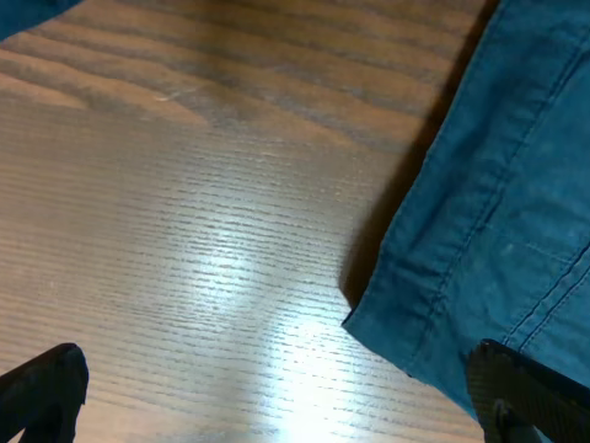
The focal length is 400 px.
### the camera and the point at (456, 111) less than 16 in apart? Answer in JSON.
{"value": true}

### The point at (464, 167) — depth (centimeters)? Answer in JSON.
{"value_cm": 19.1}

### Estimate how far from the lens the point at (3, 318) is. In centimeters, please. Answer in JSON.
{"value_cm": 22.4}

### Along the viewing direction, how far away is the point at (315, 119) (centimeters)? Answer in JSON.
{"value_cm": 19.2}

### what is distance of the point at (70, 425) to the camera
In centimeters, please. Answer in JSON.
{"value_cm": 8.8}

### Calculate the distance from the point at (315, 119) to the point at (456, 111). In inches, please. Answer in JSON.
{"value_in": 2.6}

